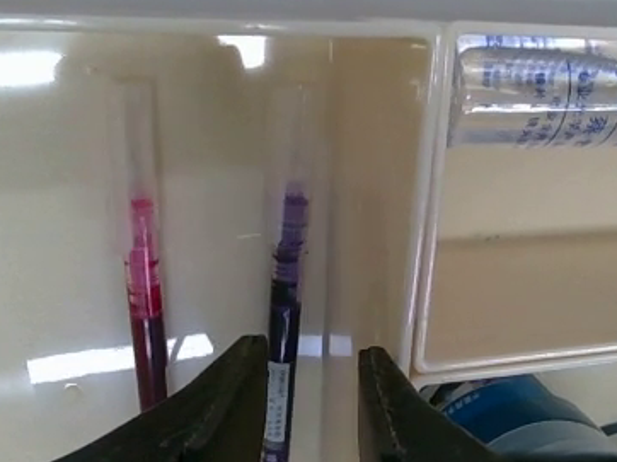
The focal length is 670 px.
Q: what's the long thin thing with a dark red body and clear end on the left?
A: a red pen
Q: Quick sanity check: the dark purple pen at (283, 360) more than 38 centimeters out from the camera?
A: no
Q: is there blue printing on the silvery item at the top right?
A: yes, blue printing
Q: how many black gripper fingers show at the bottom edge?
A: There are two black gripper fingers.
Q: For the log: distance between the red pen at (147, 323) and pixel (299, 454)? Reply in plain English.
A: distance from the red pen at (147, 323) to pixel (299, 454) is roughly 7.4 centimeters
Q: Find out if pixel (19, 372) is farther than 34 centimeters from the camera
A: no
